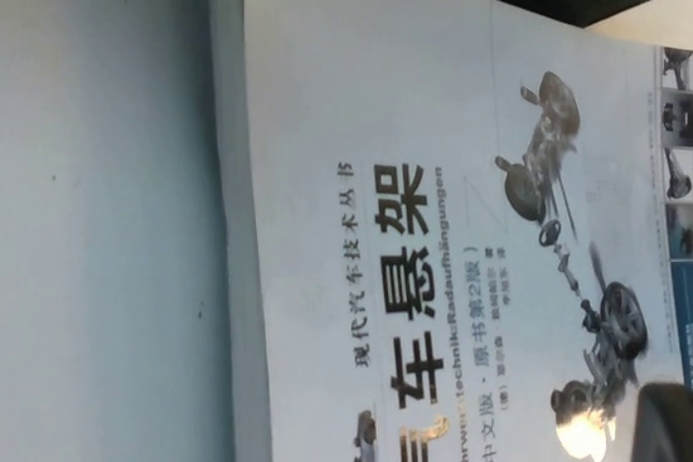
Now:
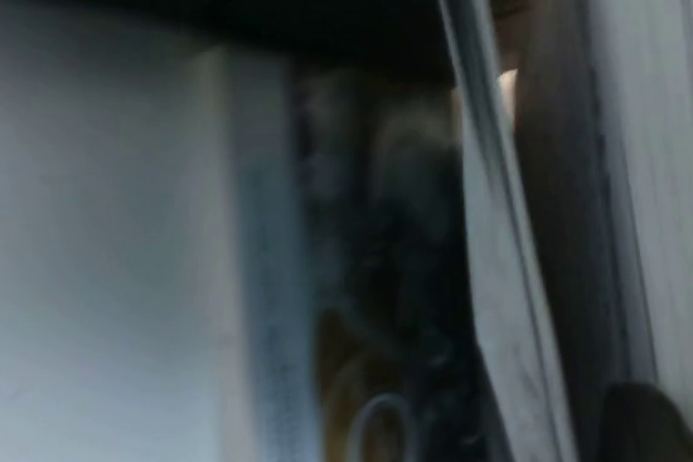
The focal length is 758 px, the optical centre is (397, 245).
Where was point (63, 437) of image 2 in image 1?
[123, 246]
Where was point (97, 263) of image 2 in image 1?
[175, 105]
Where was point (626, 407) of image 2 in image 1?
on the gripper
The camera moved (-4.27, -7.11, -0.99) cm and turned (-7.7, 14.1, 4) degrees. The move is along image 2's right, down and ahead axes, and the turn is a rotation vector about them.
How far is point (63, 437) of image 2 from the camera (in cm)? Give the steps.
Match in image 1: (123, 246)
Lens distortion: small
Without the rotation = (123, 246) rotated by (7.7, -14.1, -4) degrees = (-120, 165)
Disparity in y = 165 - 437 = -272 px
Pixels from centre = 165 - 245 = -80 px
Depth = (focal length * move down - pixels from centre * move ahead) / disparity = (758 * (-7.11) - (-80) * (-0.99)) / (-272) = (-5389.38 - 79.2) / (-272) = -5468.58 / (-272) = 20.1 cm
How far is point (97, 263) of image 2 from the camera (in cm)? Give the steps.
Match in image 1: (175, 105)
Lens distortion: small
Without the rotation = (175, 105) rotated by (7.7, -14.1, -4) degrees = (-76, -2)
Disparity in y = -2 - 263 = -265 px
Pixels from centre = -2 - 245 = -247 px
Depth = (focal length * move down - pixels from centre * move ahead) / disparity = (758 * (-7.11) - (-247) * (-0.99)) / (-265) = (-5389.38 - 244.53) / (-265) = -5633.91 / (-265) = 21.3 cm
